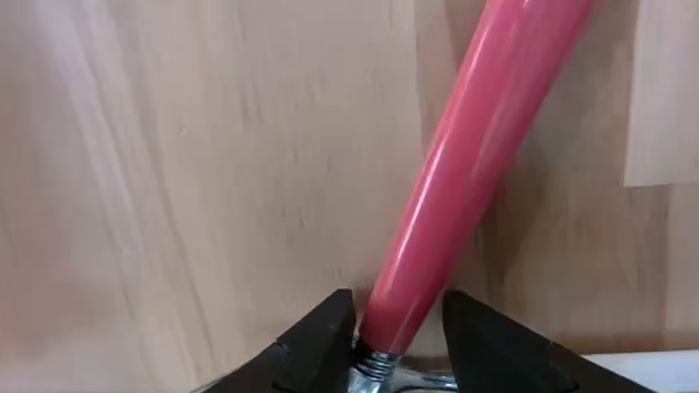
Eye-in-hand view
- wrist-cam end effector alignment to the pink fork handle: right: 15 mm; up: 64 mm
